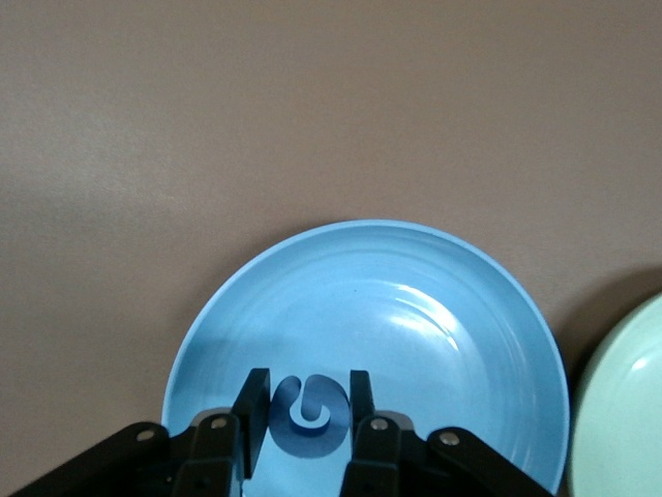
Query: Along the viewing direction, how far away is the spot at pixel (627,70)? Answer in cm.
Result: 23.7 cm from the camera.
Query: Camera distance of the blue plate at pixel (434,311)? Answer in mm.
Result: It's 216 mm away.
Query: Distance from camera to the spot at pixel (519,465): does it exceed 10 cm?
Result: Yes
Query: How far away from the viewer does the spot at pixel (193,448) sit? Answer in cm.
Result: 10.3 cm from the camera.
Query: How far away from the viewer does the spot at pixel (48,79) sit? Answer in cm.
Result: It's roughly 20.2 cm from the lens.
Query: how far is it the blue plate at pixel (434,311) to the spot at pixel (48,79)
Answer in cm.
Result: It's about 23.3 cm.
